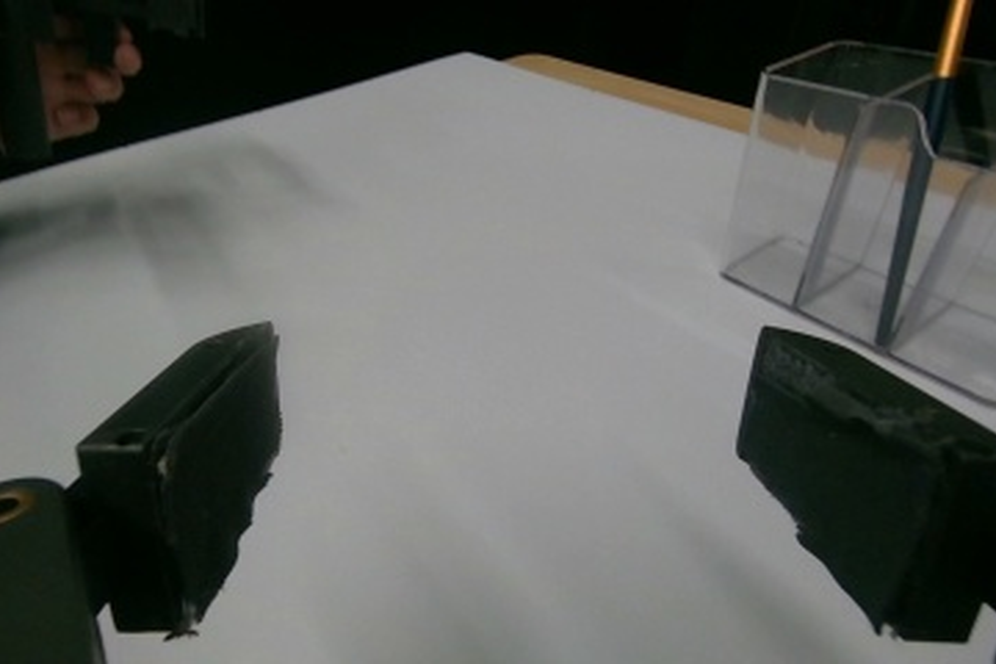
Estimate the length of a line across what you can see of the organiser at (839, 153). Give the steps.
Real size ≈ 12.3 cm
Edge pixels: (875, 347), (920, 54)
Apparent size = √((920 − 875)² + (347 − 54)²) = 296 px
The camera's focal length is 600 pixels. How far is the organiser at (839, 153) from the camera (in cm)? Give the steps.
Distance from the camera = focal length × real size / apparent size = 600 × 12.3 / 296 = 24.9 cm
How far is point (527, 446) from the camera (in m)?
0.235
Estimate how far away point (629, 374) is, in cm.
26.0
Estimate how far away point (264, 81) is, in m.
1.165
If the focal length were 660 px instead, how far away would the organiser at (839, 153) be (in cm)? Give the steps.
Distance from the camera = focal length × real size / apparent size = 660 × 12.3 / 296 = 27.4 cm
